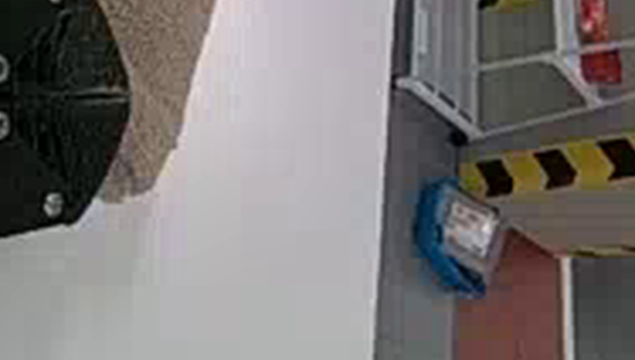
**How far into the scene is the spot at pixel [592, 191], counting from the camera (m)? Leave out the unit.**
2.112

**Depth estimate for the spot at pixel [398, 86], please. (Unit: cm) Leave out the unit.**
204.4

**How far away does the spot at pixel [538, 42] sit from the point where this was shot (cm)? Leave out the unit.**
219.3

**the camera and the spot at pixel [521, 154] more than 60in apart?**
Yes.

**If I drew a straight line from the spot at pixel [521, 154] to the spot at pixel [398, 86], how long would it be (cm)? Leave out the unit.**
41.4

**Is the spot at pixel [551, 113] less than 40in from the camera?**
No.

